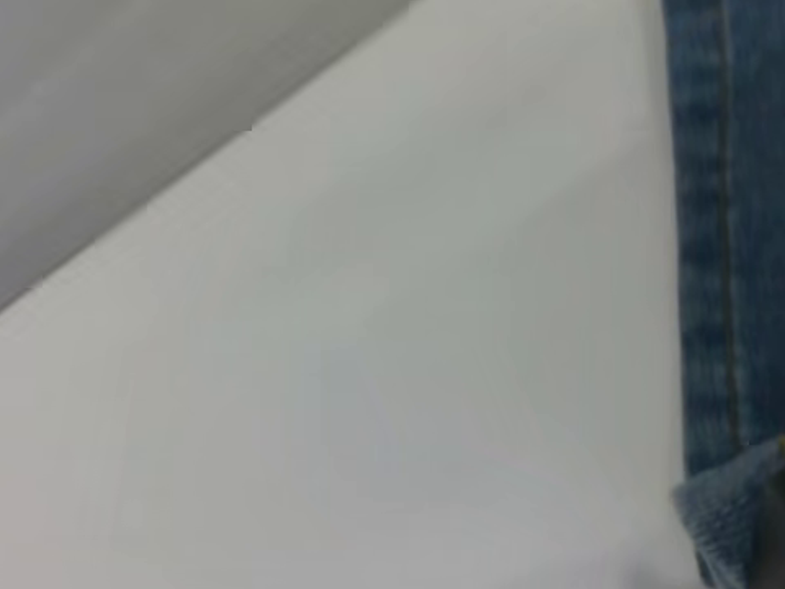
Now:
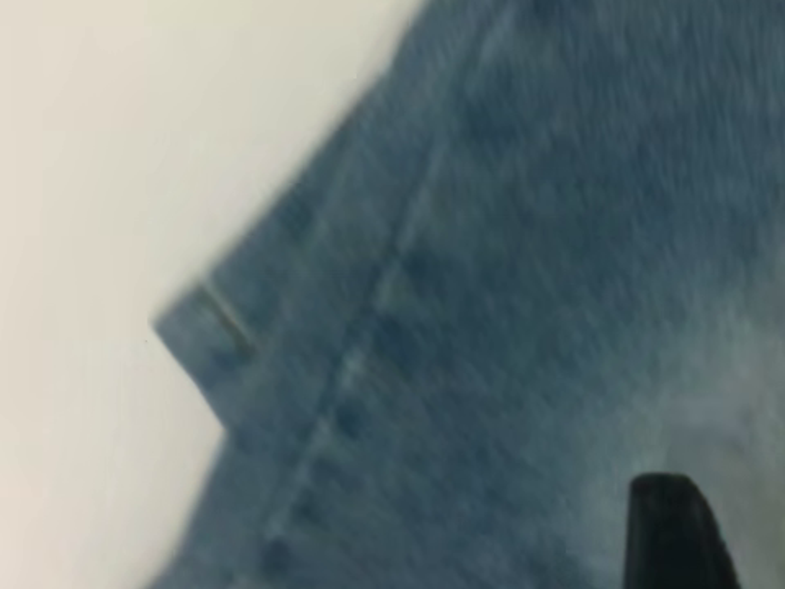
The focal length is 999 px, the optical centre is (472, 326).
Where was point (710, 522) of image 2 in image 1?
on the gripper
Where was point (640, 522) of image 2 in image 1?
on the gripper
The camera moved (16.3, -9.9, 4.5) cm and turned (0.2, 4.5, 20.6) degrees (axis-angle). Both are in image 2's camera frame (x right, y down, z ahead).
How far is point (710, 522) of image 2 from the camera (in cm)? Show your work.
Same point in image 1: it moves with the camera, so can't triangulate
Depth ~ 11.1 cm
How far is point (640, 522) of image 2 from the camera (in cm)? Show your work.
Same point in image 1: it moves with the camera, so can't triangulate
Depth ~ 11.3 cm
